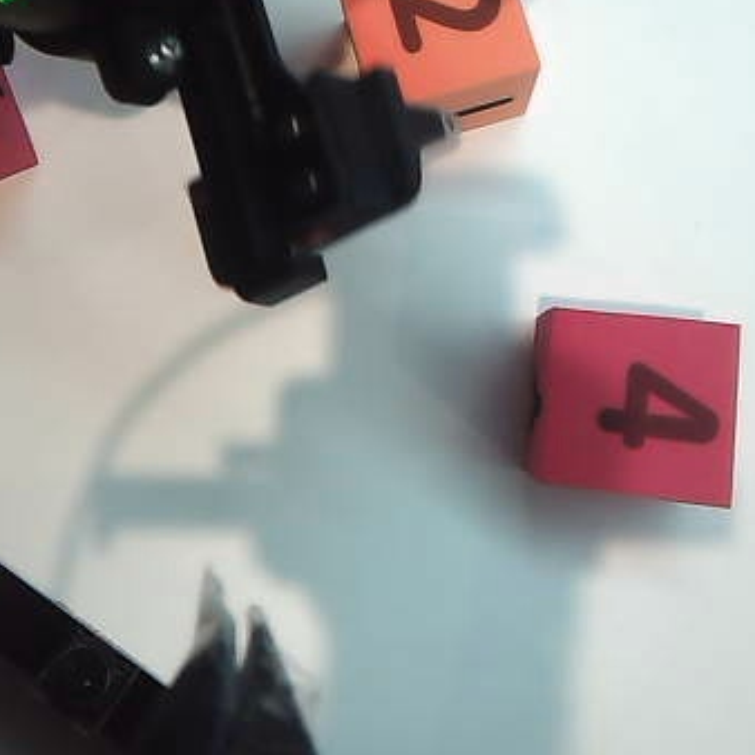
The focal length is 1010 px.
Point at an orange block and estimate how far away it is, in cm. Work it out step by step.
Location: (432, 1)
Endpoints: (358, 54), (521, 6)
Span in the image = √((521 − 358)² + (54 − 6)²) = 170 px
Actual span ≈ 4.9 cm
Distance = focal length × actual span ÷ span in the image = 1010 × 4.9 ÷ 170 = 29.1 cm
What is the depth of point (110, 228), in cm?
35.1
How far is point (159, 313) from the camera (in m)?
0.345
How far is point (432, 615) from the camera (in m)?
0.324
